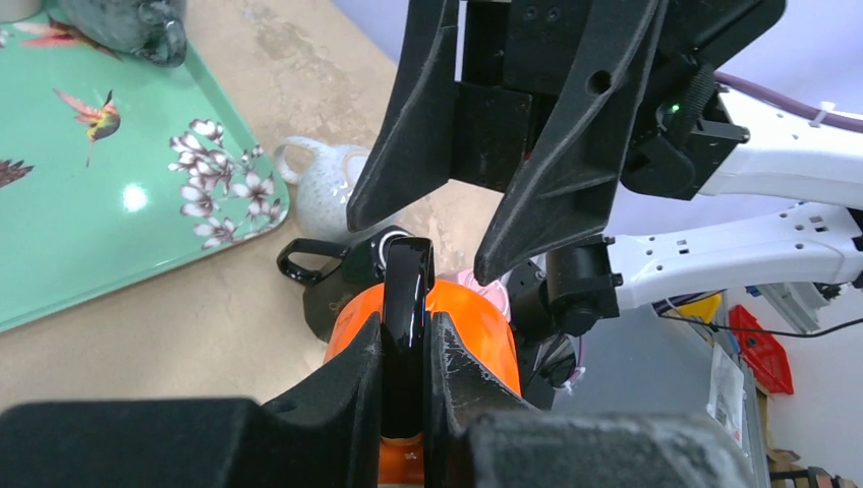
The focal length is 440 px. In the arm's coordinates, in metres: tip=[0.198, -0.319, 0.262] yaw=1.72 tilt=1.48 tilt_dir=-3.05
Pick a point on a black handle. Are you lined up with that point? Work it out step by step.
Black handle: at (408, 279)
Spot straight below the gripper: (237, 450)
Error right in the image ≈ -0.009 m (measured in the arm's xy plane; from this camera angle, the point appears right of the landing spot)
Error up in the image ≈ 0.008 m
Image right, in the arm's axes = (cos(yaw), sin(yaw)) = (cos(1.72), sin(1.72)) = (-0.149, 0.989)
Image up, in the arm's axes = (-sin(yaw), cos(yaw)) = (-0.989, -0.149)
Move = error right · image right + error up · image up = -0.009 · (-0.149, 0.989) + 0.008 · (-0.989, -0.149) = (-0.007, -0.010) m
Goal = tip + move = (0.198, -0.319) + (-0.007, -0.010) = (0.191, -0.329) m
Length of the move = √((-0.007)² + (-0.010)²) = 0.012 m
Lined up (within 0.02 m)? 0.012 < 0.02, so yes
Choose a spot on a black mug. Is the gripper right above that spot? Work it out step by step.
Black mug: at (349, 275)
Spot straight below the gripper: (237, 450)
Error right in the image ≈ 0.034 m
Error up in the image ≈ 0.116 m
Image right, in the arm's axes = (cos(yaw), sin(yaw)) = (cos(1.72), sin(1.72)) = (-0.149, 0.989)
Image up, in the arm's axes = (-sin(yaw), cos(yaw)) = (-0.989, -0.149)
Move = error right · image right + error up · image up = 0.034 · (-0.149, 0.989) + 0.116 · (-0.989, -0.149) = (-0.120, 0.016) m
Goal = tip + move = (0.198, -0.319) + (-0.120, 0.016) = (0.078, -0.303) m
Length of the move = √((-0.120)² + 0.016²) = 0.121 m
Lined up (within 0.02 m)? 0.121 ≥ 0.02, so no
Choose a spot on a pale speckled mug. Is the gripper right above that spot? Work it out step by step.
Pale speckled mug: at (325, 183)
Spot straight below the gripper: (237, 450)
Error right in the image ≈ 0.002 m
Error up in the image ≈ 0.201 m
Image right, in the arm's axes = (cos(yaw), sin(yaw)) = (cos(1.72), sin(1.72)) = (-0.149, 0.989)
Image up, in the arm's axes = (-sin(yaw), cos(yaw)) = (-0.989, -0.149)
Move = error right · image right + error up · image up = 0.002 · (-0.149, 0.989) + 0.201 · (-0.989, -0.149) = (-0.199, -0.028) m
Goal = tip + move = (0.198, -0.319) + (-0.199, -0.028) = (-0.001, -0.347) m
Length of the move = √((-0.199)² + (-0.028)²) = 0.201 m
Lined up (within 0.02 m)? 0.201 ≥ 0.02, so no
